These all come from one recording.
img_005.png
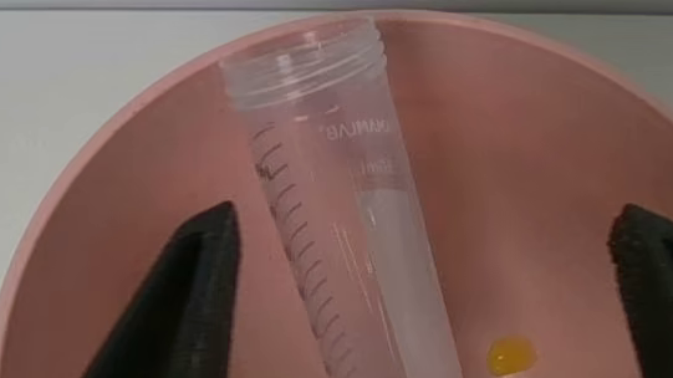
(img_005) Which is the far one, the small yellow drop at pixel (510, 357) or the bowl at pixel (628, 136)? Ranking the small yellow drop at pixel (510, 357) and the bowl at pixel (628, 136) by depth, the farther comes out as the small yellow drop.
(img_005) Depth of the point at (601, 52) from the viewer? Measured from the camera, the point at (601, 52) is 26.8 cm away.
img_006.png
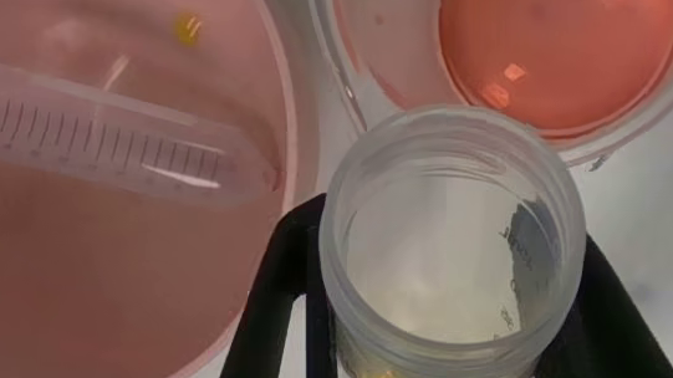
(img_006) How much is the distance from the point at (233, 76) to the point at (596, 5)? The 3D distance between the point at (233, 76) and the point at (596, 5) comes to 11.8 cm.
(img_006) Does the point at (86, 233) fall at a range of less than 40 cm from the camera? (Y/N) Y
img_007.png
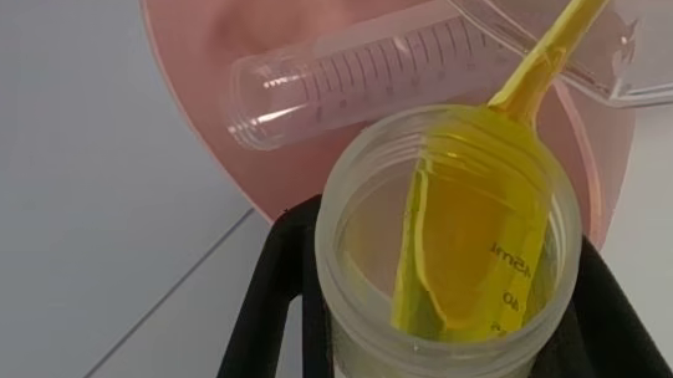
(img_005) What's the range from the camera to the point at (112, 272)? The distance between the camera and the point at (112, 272) comes out to 16.4 cm.
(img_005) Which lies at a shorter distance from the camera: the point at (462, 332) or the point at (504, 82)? Between the point at (504, 82) and the point at (462, 332), the nearer to the camera turns out to be the point at (504, 82).
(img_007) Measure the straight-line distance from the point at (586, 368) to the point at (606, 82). The straight-line distance between the point at (586, 368) and the point at (606, 82) is 5.1 cm.
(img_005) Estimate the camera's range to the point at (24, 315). The range from the camera to the point at (24, 315) is 14.0 cm.
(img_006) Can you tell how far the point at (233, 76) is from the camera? The point at (233, 76) is at a depth of 27.3 cm.
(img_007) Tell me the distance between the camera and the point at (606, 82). The point at (606, 82) lies at roughly 12.3 cm from the camera.
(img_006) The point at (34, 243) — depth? The distance between the camera and the point at (34, 243) comes out to 28.0 cm.
